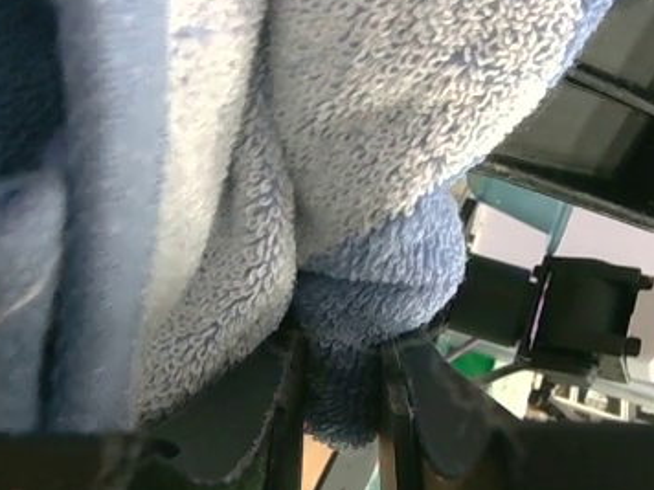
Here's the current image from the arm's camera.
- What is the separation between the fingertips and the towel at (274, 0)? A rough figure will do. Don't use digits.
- seventy-three millimetres
